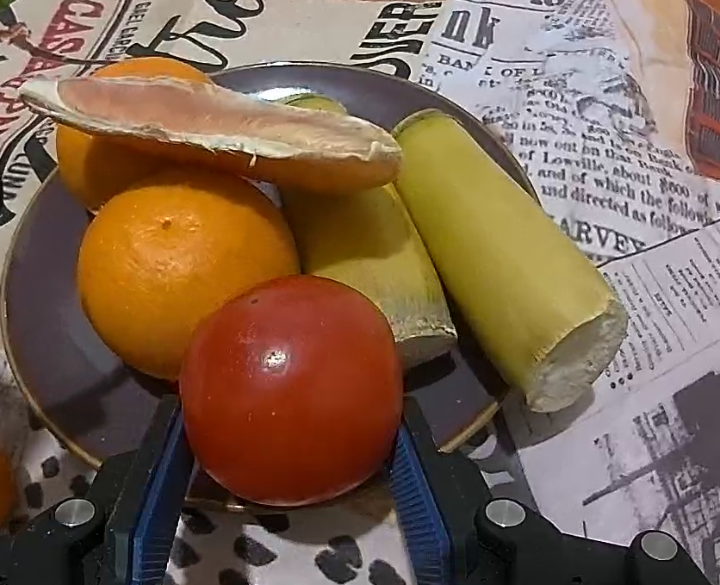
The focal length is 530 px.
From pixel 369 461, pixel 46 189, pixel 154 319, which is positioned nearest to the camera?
pixel 369 461

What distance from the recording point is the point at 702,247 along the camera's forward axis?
7.49 inches

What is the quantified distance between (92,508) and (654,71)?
32.4 centimetres

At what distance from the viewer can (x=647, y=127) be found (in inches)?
9.15

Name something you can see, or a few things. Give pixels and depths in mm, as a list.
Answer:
- tomato (290, 389): 93 mm
- dark plate (40, 350): 151 mm
- grapefruit wedge (213, 131): 127 mm

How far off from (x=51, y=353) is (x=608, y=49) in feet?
1.042

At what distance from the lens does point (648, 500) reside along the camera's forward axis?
0.138 meters

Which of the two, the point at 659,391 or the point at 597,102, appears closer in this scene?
the point at 659,391

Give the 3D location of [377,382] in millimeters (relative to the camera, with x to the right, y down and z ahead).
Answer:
(4, 17, 100)

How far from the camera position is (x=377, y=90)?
0.724ft

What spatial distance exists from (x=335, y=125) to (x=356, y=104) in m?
0.096

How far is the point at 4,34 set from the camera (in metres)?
0.301

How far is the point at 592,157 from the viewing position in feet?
0.708

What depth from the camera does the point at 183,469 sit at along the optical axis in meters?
0.097

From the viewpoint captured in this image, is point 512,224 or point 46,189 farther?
point 46,189

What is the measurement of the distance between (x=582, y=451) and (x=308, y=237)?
0.106m

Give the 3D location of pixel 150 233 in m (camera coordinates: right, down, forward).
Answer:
(-0.054, -0.015, 0.131)

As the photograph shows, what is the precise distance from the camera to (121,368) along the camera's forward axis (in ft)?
0.518
